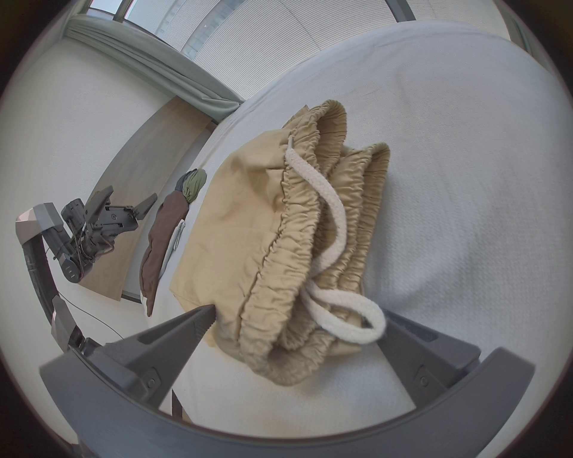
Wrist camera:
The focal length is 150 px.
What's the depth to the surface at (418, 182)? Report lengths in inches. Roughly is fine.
Roughly 3 in.
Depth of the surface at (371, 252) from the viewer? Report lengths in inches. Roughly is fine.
I'd estimate 3 in.
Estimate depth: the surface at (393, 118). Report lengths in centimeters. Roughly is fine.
It's 10 cm away.
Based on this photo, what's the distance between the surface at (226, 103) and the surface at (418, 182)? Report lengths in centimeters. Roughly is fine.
Somewhere around 136 cm.
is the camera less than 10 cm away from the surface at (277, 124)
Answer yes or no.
no
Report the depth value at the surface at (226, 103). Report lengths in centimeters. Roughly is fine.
The depth is 92 cm.
